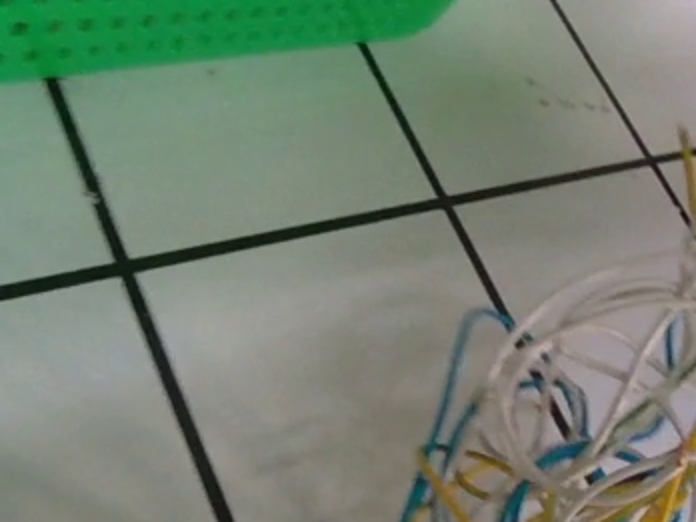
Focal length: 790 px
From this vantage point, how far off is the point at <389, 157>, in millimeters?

About 250 mm

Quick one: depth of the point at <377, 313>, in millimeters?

About 219 mm

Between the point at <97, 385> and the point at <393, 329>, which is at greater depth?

The point at <393, 329>

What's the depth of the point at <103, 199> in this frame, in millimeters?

About 209 mm

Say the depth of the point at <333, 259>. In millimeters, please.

About 224 mm

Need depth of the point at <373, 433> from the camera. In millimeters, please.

About 200 mm

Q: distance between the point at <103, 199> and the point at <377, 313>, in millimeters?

About 76 mm

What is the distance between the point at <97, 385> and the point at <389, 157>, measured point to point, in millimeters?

About 114 mm

